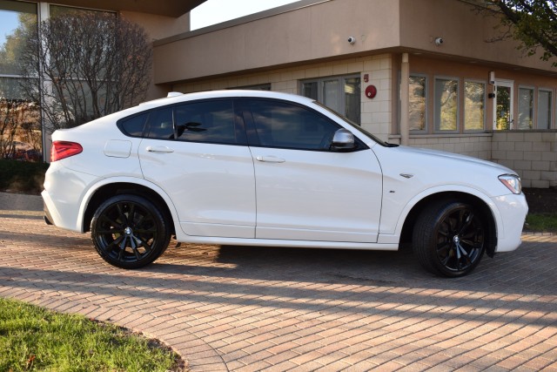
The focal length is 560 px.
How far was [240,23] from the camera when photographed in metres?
14.2

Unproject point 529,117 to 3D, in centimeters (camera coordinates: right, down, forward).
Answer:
(742, -203, 1645)

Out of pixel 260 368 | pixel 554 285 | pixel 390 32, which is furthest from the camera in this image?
pixel 390 32

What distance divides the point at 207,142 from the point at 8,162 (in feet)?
28.5

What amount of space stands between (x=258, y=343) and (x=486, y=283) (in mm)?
2816

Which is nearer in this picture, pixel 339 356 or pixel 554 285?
pixel 339 356

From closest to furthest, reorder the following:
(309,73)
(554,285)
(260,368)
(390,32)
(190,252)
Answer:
(260,368)
(554,285)
(190,252)
(390,32)
(309,73)

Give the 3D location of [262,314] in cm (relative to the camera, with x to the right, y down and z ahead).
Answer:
(-14, 107, 468)

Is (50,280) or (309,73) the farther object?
(309,73)

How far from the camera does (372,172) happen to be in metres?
5.71

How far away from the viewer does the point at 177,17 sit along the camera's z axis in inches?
716

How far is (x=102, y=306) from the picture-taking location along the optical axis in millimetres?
4801

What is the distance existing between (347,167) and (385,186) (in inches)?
16.9

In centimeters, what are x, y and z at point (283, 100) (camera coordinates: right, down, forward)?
(5, -93, 607)

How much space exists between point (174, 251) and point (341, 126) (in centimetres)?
274

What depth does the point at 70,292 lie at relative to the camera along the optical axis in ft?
17.1

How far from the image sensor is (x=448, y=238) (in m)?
5.80

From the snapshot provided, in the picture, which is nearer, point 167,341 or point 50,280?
point 167,341

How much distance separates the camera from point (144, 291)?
5293mm

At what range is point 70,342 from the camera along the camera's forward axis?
3809mm

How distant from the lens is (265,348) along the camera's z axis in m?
3.92

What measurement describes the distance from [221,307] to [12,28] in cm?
1380

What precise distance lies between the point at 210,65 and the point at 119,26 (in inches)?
128
